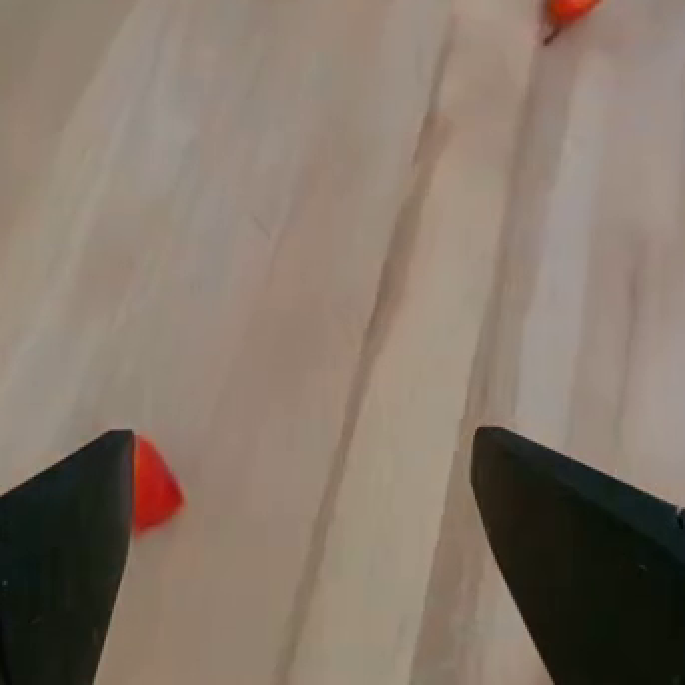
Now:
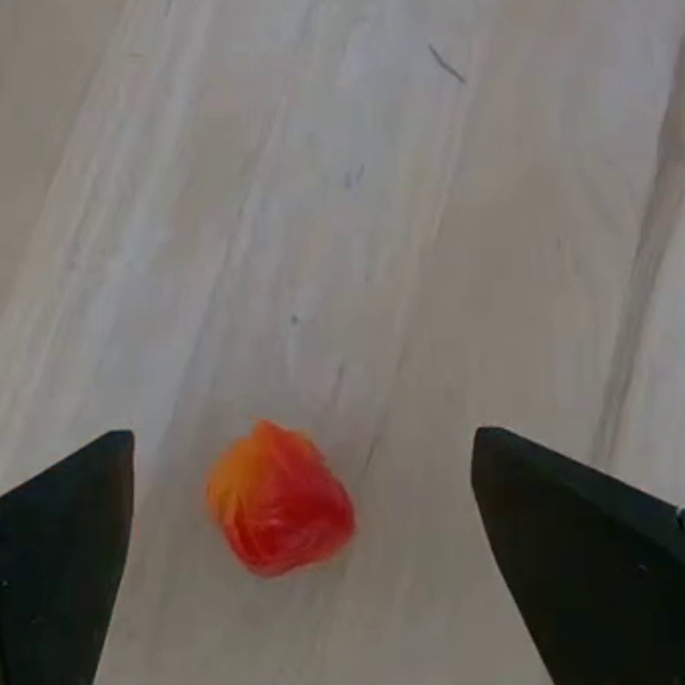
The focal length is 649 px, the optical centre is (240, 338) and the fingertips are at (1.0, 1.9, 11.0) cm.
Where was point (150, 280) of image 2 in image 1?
[61, 331]
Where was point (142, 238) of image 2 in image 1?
[56, 304]
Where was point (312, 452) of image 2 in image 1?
[155, 452]
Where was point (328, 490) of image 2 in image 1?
[166, 474]
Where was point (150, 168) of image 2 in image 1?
[65, 260]
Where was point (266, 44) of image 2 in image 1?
[151, 189]
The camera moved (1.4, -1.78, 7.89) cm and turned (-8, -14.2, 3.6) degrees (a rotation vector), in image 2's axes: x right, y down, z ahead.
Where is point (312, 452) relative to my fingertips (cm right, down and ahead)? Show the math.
In image 1: (155, 452)
Lens distortion: small
Corrected for the turn = (155, 452) rotated by (8, 14.2, -3.6) degrees = (321, 360)
Shift in y = 360 - 452 = -92 px
Pixels from centre = 360 - 338 = 22 px
Depth = (focal length * move down - pixels from centre * move ahead) / shift = (649 * (-1.78) - 22 * 7.89) / (-92) = (-1155.22 - 173.58) / (-92) = -1328.8 / (-92) = 14.4 cm
Right of the camera = (x - centre x) * depth / focal length = (312 - 240) * 14.4 / 649 = 1.6 cm
Down from the camera = (y - centre y) * depth / focal length = (452 - 338) * 14.4 / 649 = 2.5 cm
Offset = (right, down, depth) - fingertips = (1.6, 2.5, 14.4) - (1.0, 1.9, 11.0) = (0.6, 0.6, 3.4) cm
Between the fingers? no
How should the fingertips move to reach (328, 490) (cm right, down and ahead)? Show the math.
In image 1: (166, 474)
Lens distortion: small
Corrected for the turn = (166, 474) rotated by (8, 14.2, -3.6) degrees = (333, 381)
Shift in y = 381 - 490 = -109 px
Pixels from centre = 381 - 338 = 43 px
Depth = (focal length * move down - pixels from centre * move ahead) / shift = (649 * (-1.78) - 43 * 7.89) / (-109) = (-1155.22 - 339.27) / (-109) = -1494.49 / (-109) = 13.7 cm
Right of the camera = (x - centre x) * depth / focal length = (328 - 240) * 13.7 / 649 = 1.9 cm
Down from the camera = (y - centre y) * depth / focal length = (490 - 338) * 13.7 / 649 = 3.2 cm
Offset = (right, down, depth) - fingertips = (1.9, 3.2, 13.7) - (1.0, 1.9, 11.0) = (0.9, 1.3, 2.7) cm
Between the fingers? no
